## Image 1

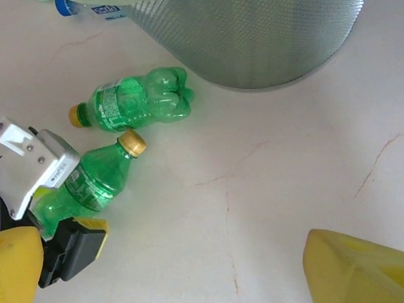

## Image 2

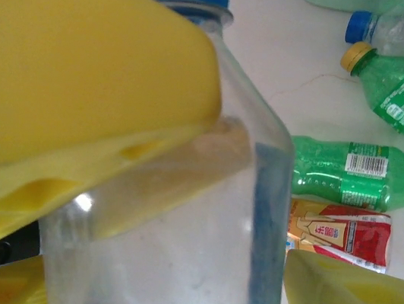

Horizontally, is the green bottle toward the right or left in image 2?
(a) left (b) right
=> b
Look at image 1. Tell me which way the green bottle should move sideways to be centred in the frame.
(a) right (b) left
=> a
